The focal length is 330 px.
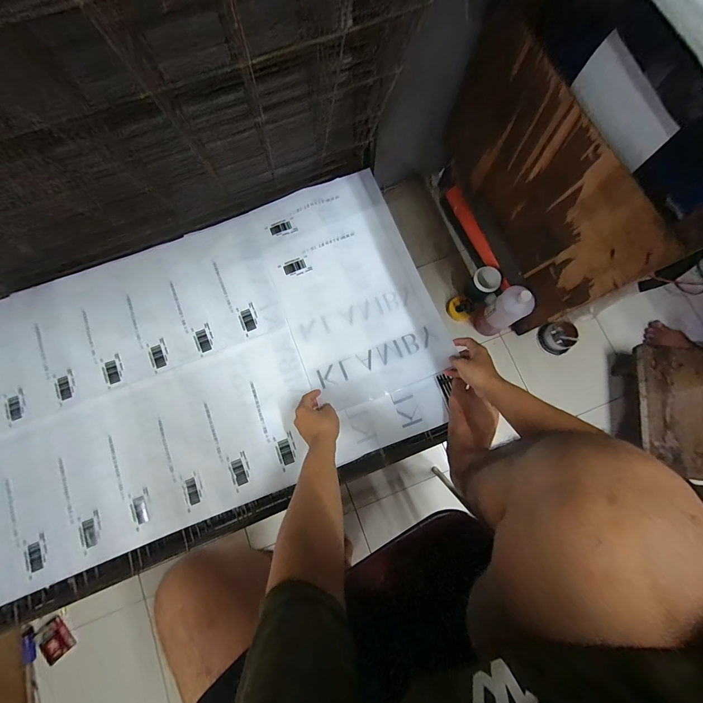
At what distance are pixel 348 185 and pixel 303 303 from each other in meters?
0.305

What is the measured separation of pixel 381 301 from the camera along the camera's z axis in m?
0.702

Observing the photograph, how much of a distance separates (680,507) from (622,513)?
3.6cm

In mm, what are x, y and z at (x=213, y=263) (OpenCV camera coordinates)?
(-301, -193, 717)

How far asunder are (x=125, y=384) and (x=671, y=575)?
31.81 inches

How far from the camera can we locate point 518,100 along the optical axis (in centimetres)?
67.2

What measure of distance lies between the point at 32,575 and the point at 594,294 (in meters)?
1.203

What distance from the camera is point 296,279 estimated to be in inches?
27.88

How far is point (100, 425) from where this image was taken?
2.134ft

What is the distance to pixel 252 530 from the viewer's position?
0.908 meters

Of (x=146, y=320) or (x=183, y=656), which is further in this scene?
(x=146, y=320)

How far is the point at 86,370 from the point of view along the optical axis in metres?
0.675

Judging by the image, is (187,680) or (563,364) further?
(563,364)

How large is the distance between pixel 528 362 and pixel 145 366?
1.028 meters

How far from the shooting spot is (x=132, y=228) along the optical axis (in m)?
0.729

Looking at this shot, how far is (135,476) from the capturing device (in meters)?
0.633

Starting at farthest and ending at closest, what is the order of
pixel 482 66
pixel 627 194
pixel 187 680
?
pixel 482 66 → pixel 627 194 → pixel 187 680

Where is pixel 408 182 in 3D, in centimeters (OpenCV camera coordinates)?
(18.9, -56.3, 109.2)

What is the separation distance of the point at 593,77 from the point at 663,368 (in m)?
0.764

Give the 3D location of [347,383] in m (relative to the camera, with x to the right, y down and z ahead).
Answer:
(-0.007, 0.065, 0.662)

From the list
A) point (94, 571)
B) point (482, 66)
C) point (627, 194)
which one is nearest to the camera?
point (627, 194)

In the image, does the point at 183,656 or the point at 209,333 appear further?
the point at 209,333

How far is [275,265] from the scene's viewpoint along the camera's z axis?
71.7cm
